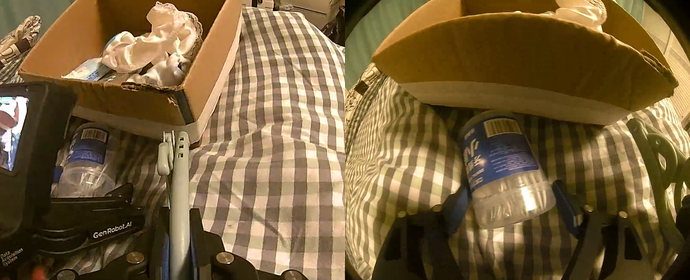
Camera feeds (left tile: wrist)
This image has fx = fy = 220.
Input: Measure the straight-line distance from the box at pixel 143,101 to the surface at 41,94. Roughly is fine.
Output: 0.08 m.
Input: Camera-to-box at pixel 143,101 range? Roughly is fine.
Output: 0.16 m.
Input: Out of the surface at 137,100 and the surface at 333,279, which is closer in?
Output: The surface at 333,279.
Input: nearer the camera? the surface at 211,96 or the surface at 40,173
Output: The surface at 40,173.
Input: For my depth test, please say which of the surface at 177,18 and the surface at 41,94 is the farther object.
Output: The surface at 177,18.
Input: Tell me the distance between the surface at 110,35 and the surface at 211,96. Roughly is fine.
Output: 0.24 m.
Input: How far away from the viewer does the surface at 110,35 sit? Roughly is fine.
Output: 0.33 m.
